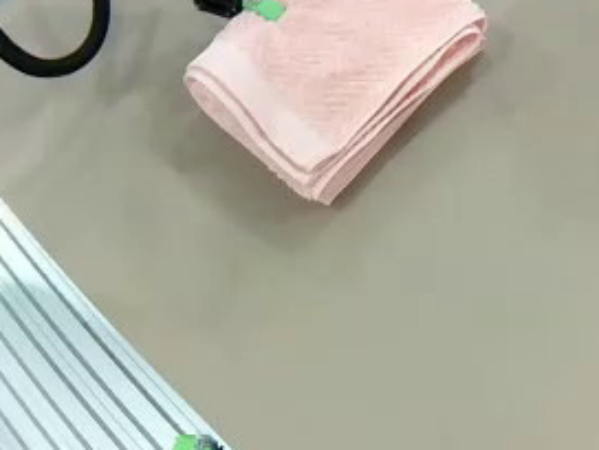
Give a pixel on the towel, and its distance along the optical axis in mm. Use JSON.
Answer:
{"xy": [335, 58], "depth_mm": 731}

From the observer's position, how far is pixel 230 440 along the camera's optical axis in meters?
0.664

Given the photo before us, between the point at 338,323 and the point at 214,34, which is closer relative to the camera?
the point at 338,323

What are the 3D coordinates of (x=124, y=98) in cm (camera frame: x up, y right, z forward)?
(13.5, -19.0, 84.0)

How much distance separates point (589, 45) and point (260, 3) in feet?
1.079

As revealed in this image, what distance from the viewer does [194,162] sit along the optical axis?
78.7 cm

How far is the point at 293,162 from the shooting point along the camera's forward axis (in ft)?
2.274

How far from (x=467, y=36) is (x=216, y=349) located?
37.1 centimetres

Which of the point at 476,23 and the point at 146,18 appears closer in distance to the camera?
the point at 476,23

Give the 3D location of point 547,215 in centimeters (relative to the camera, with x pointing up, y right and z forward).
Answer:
(0.9, 21.9, 68.4)

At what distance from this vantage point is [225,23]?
33.53 inches

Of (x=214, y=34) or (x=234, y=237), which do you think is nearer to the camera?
(x=234, y=237)

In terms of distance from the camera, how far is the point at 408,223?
2.331ft

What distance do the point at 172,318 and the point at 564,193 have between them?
375 mm

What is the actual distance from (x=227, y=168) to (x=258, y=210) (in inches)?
2.27

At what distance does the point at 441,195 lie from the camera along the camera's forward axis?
2.344 ft

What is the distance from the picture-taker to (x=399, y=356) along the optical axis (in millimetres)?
663

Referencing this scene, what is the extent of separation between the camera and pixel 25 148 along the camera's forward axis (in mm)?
843
